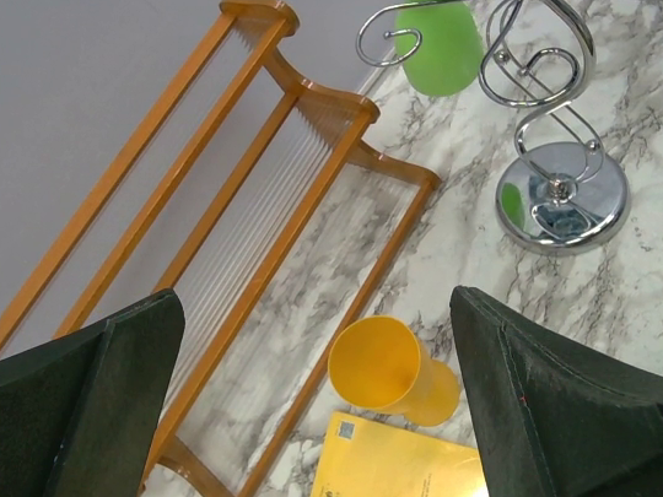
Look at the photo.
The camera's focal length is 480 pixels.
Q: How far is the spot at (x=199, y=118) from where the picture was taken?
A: 0.545 m.
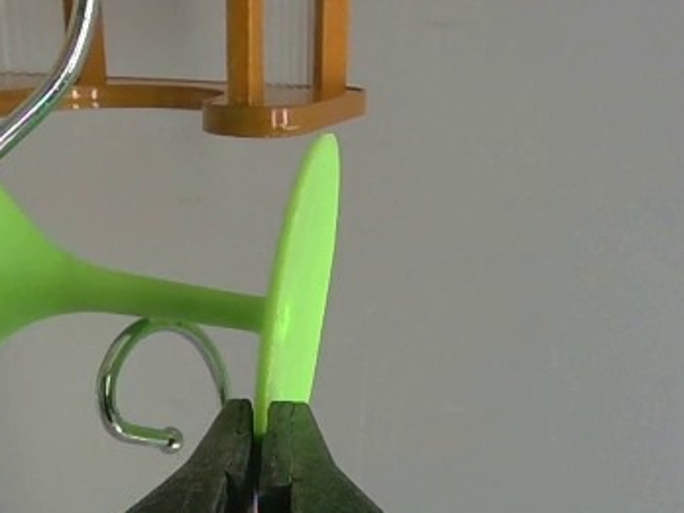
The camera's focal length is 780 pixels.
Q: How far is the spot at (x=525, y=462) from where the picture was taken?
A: 0.443 m.
